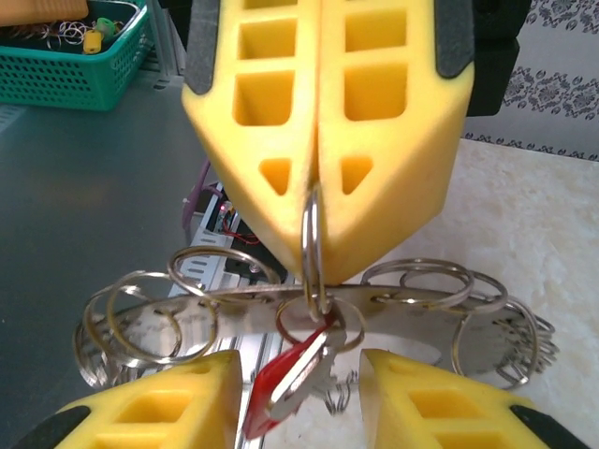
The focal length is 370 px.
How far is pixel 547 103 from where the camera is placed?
0.626m

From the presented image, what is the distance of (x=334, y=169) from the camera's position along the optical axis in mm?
58

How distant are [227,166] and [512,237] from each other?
0.522m

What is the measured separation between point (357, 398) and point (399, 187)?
33.3cm

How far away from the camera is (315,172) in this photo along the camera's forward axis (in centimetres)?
6.0

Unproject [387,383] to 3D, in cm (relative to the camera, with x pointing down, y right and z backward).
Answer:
(3.0, 1.7, -7.2)

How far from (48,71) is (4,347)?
0.383m

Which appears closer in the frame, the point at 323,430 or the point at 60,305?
the point at 323,430

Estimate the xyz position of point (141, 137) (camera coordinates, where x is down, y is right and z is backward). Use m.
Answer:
(-0.135, -0.236, -0.548)

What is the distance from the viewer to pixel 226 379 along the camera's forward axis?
7.6cm

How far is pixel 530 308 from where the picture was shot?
42.3 cm

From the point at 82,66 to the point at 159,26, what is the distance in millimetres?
170

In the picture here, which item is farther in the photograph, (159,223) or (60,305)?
(159,223)

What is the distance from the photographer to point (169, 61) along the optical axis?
652mm

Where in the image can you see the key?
[283, 379]

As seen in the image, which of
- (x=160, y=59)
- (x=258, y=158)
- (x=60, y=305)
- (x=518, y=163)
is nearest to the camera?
(x=258, y=158)

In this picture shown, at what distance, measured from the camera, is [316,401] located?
339 mm

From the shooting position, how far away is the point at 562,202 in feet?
1.789
